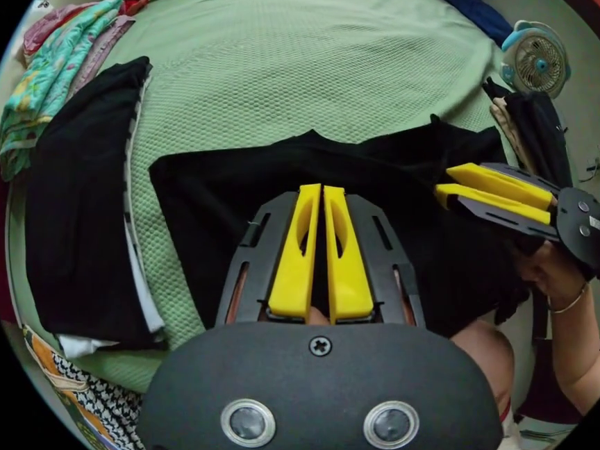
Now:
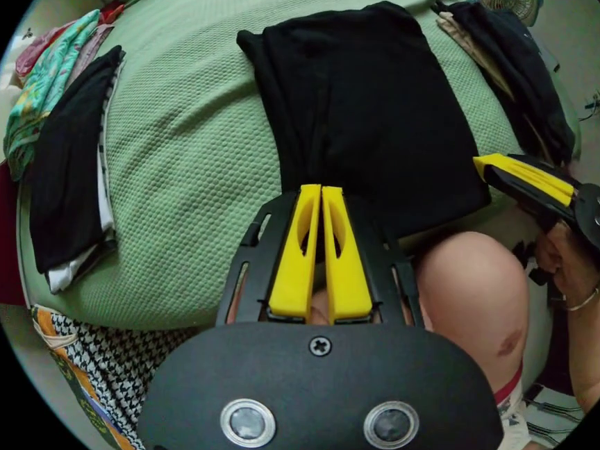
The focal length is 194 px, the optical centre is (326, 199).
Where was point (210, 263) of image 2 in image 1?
hidden
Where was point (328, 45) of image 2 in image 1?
[422, 148]
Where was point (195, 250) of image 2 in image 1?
hidden
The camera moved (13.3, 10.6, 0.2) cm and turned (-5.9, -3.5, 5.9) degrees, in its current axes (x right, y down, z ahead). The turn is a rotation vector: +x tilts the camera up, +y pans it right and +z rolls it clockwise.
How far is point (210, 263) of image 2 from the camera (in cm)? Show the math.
Match in image 1: hidden, so can't triangulate
Depth by eye: about 19.5 cm
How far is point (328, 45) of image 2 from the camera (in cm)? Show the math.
Match in image 1: (422, 148)
Lens distortion: too large to triangulate
Depth by eye: about 22.3 cm
